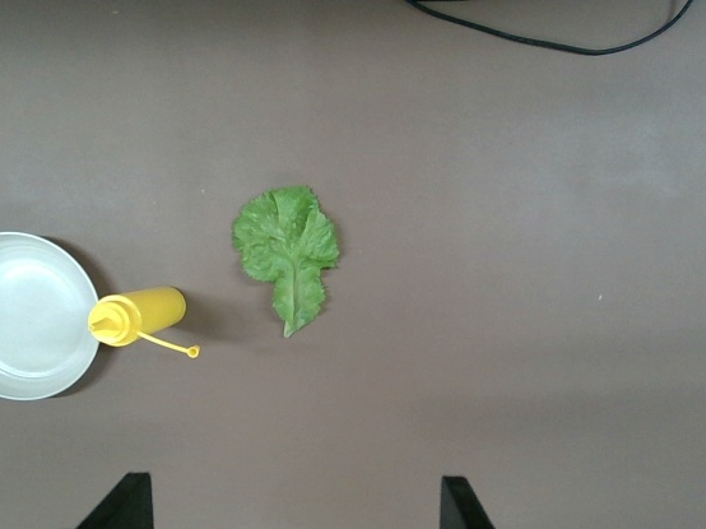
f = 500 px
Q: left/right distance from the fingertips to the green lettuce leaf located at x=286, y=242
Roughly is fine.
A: Left 4 centimeters.
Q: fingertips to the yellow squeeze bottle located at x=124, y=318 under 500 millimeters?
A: Yes.
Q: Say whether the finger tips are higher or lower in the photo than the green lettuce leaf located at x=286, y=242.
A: Lower.
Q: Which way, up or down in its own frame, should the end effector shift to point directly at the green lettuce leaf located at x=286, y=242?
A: Up.
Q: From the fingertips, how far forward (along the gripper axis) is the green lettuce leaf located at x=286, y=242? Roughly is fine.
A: Approx. 41 centimeters.
